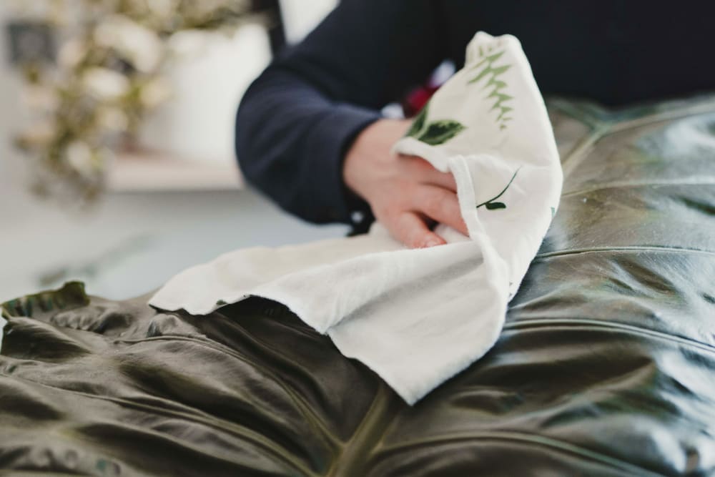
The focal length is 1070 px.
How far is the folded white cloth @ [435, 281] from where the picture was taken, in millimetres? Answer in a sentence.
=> The estimated depth of the folded white cloth @ [435, 281] from the camera is 807 mm.
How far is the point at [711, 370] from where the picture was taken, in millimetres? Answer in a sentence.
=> The estimated depth of the point at [711, 370] from the camera is 729 mm.
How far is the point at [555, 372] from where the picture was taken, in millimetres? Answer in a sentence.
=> The estimated depth of the point at [555, 372] from the camera is 720 mm.
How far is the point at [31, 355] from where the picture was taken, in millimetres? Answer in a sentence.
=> The estimated depth of the point at [31, 355] from the camera is 821 mm.
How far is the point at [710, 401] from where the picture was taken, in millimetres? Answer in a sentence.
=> The estimated depth of the point at [710, 401] from the camera is 710 mm.
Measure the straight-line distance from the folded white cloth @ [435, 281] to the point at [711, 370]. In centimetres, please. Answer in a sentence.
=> The direct distance between the folded white cloth @ [435, 281] and the point at [711, 370] works out to 20.6 cm.
